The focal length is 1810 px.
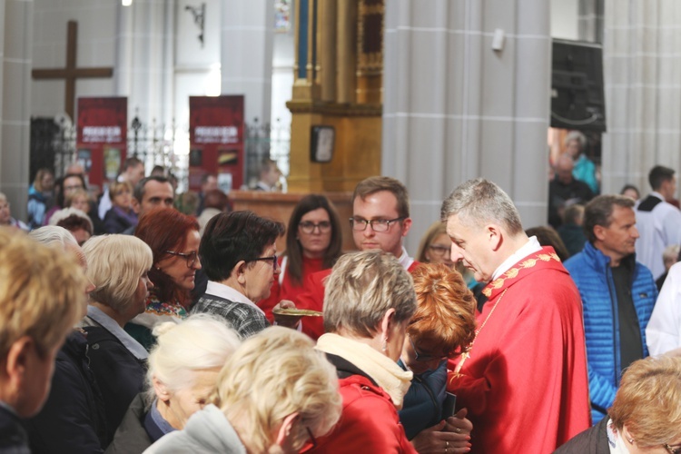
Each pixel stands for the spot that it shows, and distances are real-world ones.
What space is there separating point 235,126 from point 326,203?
12373 mm

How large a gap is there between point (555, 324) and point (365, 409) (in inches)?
60.7

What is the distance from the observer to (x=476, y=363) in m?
5.92

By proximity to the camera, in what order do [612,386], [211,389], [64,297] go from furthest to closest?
[612,386] > [211,389] > [64,297]

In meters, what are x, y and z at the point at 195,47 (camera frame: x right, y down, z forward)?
(-3.26, -4.04, 40.75)

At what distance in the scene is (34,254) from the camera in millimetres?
2861

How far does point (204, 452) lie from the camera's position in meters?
3.85

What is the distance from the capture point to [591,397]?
8.31m

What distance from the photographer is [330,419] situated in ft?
12.6

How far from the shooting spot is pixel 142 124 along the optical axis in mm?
27042

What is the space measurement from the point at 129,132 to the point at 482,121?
22574 millimetres

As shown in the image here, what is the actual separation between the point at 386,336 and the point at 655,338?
412 centimetres

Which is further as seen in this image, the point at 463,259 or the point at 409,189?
the point at 409,189

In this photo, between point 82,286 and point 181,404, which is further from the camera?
point 181,404

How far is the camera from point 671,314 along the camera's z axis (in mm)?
8353

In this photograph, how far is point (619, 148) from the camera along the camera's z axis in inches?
1009

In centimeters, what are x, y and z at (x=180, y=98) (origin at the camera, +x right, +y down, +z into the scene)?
(-358, -287, 4038)

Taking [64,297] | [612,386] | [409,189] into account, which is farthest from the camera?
[409,189]

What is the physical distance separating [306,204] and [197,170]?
12.7 m

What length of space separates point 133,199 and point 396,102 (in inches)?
71.1

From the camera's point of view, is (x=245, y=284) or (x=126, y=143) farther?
(x=126, y=143)

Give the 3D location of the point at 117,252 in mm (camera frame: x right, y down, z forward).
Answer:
(-761, 88, 6173)

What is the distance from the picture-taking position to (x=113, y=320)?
241 inches
